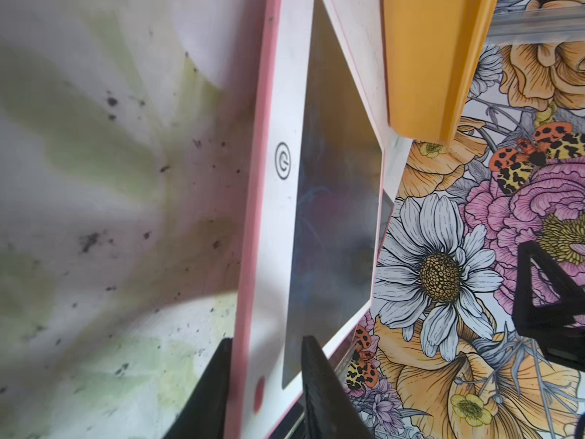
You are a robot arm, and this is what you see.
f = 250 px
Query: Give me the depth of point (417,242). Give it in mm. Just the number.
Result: 630
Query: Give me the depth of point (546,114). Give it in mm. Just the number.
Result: 541
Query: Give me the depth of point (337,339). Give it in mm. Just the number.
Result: 184
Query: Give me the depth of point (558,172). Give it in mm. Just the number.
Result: 530
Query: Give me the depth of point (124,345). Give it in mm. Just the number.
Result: 86
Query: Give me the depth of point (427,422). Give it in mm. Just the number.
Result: 603
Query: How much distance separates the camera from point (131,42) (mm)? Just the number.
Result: 64
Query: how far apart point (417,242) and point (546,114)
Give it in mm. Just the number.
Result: 339
